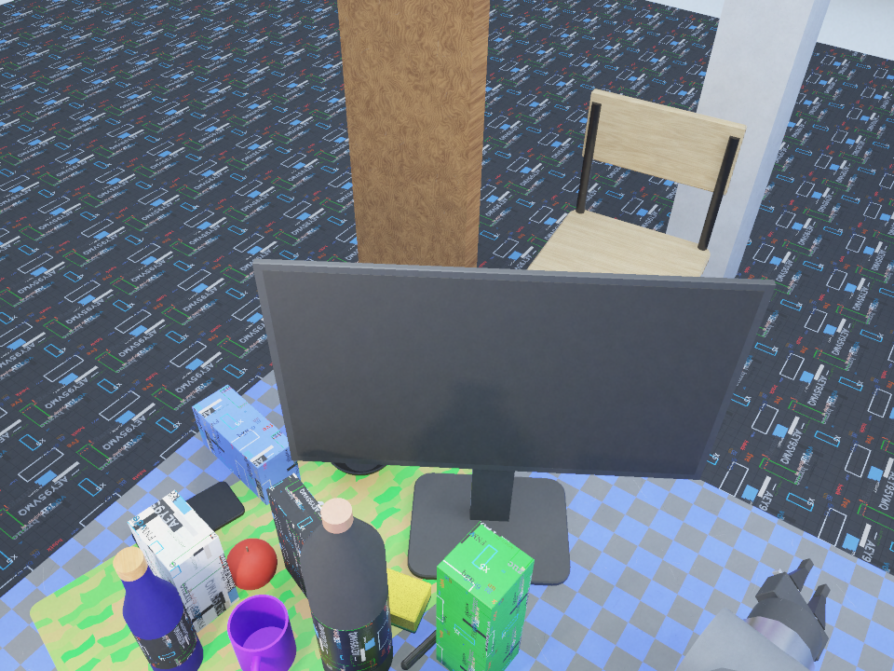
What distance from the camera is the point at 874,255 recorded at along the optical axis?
9.919 ft

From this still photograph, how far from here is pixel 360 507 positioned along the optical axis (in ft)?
3.69

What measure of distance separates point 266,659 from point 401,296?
1.495 feet

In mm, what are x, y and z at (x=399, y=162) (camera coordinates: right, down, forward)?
(-129, -475, 2150)

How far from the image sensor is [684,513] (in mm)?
1124

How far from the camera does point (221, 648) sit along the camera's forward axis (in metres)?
0.97

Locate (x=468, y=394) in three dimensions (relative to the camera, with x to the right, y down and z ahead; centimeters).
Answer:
(2.5, 6.8, 90.6)

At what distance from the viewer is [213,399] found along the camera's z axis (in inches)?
45.35

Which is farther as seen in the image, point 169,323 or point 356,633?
point 169,323

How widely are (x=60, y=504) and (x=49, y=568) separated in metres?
1.24

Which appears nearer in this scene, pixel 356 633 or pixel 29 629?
pixel 356 633

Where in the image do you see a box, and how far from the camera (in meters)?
(481, 602), 0.788 meters

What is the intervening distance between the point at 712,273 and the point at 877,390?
0.63 meters

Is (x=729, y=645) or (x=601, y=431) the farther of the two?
(x=601, y=431)

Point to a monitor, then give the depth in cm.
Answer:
(504, 384), 89.1 cm

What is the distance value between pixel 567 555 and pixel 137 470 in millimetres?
1586

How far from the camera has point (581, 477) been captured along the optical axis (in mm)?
1168

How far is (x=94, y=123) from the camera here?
3.69 m

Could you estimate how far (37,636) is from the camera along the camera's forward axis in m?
0.98
